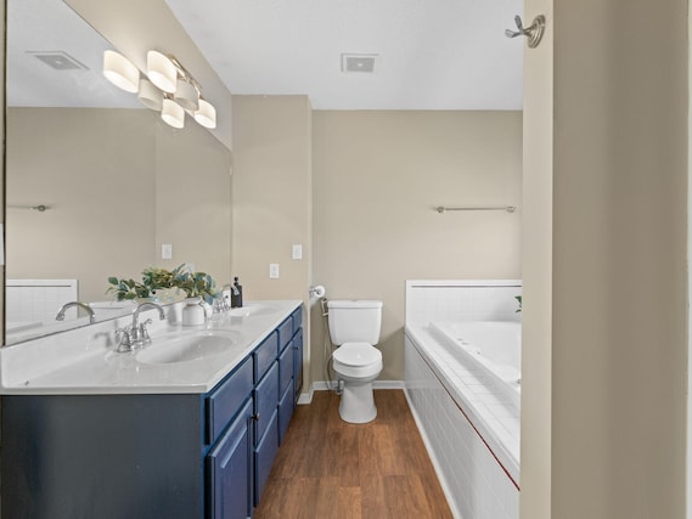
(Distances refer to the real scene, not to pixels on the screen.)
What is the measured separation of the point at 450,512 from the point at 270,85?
2829mm

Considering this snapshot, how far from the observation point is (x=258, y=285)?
2553 mm

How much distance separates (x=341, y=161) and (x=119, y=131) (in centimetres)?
168

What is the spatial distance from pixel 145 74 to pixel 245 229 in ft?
3.95

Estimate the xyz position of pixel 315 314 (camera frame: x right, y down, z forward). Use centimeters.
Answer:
(-26, 47, 278)

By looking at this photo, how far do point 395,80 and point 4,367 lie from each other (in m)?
2.47

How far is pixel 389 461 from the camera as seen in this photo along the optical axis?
5.85 ft

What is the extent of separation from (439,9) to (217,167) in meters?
1.67

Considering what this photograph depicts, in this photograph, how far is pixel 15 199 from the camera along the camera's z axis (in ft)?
3.14

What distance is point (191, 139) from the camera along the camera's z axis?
1.96 meters

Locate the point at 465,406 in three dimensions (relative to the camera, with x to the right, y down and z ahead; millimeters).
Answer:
(489, 603, 1291)

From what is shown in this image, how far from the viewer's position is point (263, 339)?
1.47 metres

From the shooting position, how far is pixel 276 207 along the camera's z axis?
255 centimetres

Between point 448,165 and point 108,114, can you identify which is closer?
point 108,114

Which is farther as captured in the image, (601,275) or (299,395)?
(299,395)

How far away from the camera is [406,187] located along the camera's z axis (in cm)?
277

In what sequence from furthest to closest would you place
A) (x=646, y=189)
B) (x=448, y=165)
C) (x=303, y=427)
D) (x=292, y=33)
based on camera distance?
(x=448, y=165) > (x=303, y=427) > (x=292, y=33) > (x=646, y=189)

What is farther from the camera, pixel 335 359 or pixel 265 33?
pixel 335 359

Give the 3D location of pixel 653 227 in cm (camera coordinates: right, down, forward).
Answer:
(63, -6, 63)

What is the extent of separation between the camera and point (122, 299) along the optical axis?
139 cm

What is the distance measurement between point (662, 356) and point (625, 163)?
15.8 inches

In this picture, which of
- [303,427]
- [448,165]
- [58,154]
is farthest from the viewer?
[448,165]

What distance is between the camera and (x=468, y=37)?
1830mm
